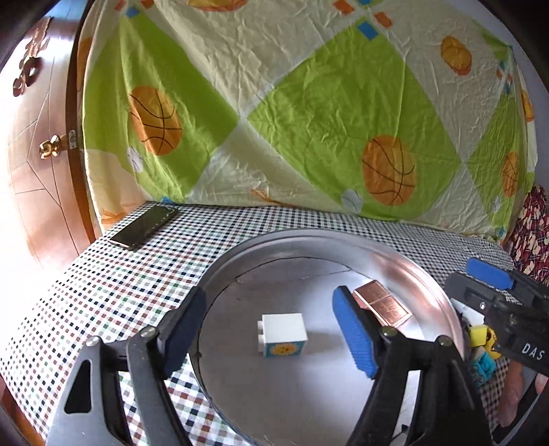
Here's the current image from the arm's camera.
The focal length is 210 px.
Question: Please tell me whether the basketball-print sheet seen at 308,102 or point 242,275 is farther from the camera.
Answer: That's the basketball-print sheet seen at 308,102.

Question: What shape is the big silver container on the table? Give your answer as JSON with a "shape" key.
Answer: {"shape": "round"}

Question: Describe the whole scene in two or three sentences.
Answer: A large shiny pan sits on a table with a checked cover, holding a small white and teal block and a copper-coloured rectangular item, with black gripper fingers in front of it. A dark, flat rectangular device lies on the table to the left, and a few small colourful things are gathered at the right, near part of another black device and a person's hand. Behind the table hangs a green and cream sheet printed with basketballs, and a door stands at the left.

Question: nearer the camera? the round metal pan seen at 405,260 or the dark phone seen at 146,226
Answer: The round metal pan is the nearer one.

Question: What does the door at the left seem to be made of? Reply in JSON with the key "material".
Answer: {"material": "wood"}

